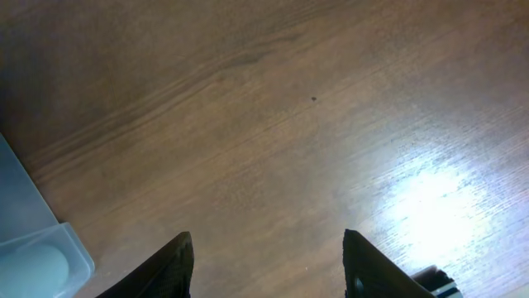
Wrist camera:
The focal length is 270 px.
The gripper's remaining advance to be level with the container near (24, 240) is 17 centimeters.
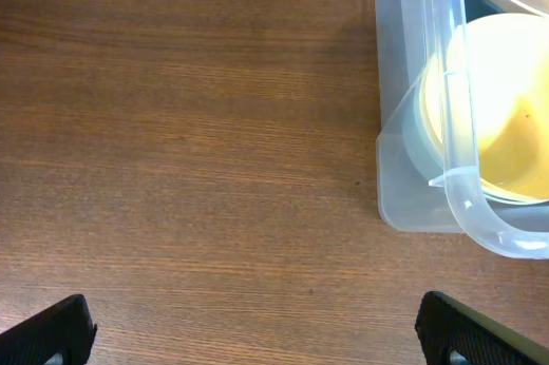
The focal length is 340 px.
The gripper's remaining advance to be level with the yellow bowl near (516, 106) is 18 centimeters.
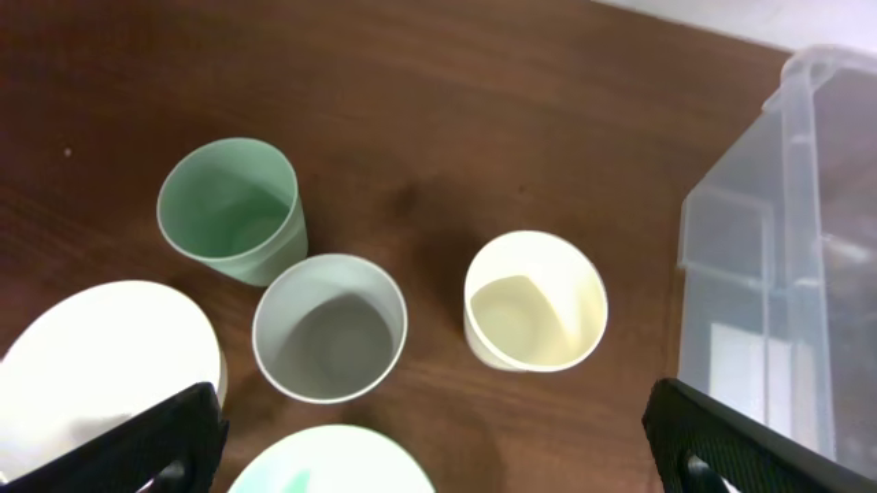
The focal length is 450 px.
The gripper's remaining advance to be level with the upright cream cup near (535, 301) is 20 centimeters.
